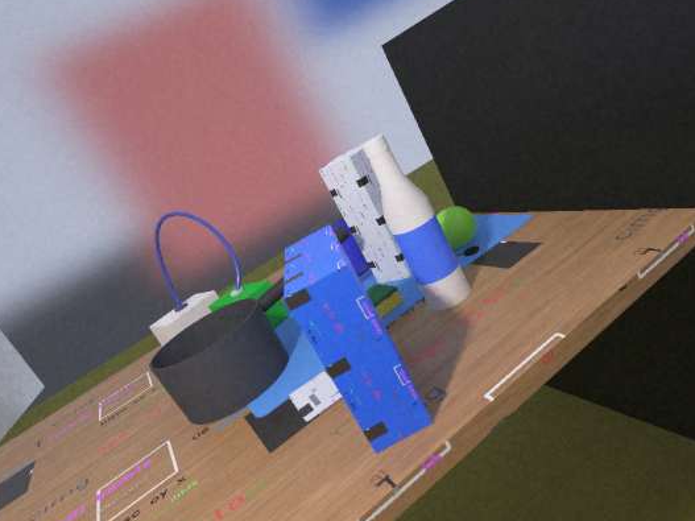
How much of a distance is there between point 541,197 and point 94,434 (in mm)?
1015

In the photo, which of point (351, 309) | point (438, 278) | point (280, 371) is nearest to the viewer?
point (351, 309)

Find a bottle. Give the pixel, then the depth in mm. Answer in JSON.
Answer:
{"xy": [417, 231], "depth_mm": 658}

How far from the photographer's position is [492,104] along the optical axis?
119.2cm

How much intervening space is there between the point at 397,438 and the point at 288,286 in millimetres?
172

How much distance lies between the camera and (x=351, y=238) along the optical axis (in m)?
0.963

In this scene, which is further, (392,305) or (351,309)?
(392,305)

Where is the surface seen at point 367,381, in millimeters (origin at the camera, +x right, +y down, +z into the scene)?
(18, 107, 476)

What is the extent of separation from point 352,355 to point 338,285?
0.212ft

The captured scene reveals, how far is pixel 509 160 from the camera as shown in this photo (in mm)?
1245

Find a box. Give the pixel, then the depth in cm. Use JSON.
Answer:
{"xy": [365, 213], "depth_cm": 82.9}

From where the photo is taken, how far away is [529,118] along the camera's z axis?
1122 millimetres

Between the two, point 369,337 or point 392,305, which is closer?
point 369,337

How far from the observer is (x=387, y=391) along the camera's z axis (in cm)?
48.0

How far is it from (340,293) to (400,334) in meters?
0.257

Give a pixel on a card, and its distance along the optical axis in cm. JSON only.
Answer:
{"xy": [315, 396], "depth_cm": 64.8}

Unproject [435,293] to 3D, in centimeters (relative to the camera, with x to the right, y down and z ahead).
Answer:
(11.3, 4.2, 68.6)

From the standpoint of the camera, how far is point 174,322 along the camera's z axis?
3.556 ft

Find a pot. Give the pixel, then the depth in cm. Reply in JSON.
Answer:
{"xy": [227, 362], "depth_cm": 70.6}

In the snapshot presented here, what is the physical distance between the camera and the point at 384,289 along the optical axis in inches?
30.64

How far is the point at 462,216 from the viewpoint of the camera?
827mm
